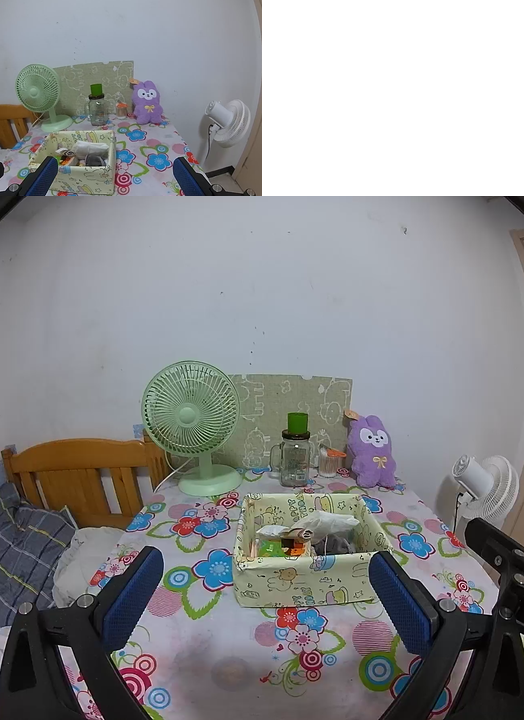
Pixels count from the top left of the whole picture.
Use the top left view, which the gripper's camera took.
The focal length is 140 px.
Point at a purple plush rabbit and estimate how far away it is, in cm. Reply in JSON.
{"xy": [146, 102], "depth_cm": 62.0}
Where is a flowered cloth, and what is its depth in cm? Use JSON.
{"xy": [138, 189], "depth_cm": 30.9}
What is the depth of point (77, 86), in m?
0.718
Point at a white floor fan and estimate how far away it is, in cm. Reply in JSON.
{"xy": [227, 121], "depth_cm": 57.0}
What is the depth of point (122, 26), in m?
0.591
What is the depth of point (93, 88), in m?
0.591
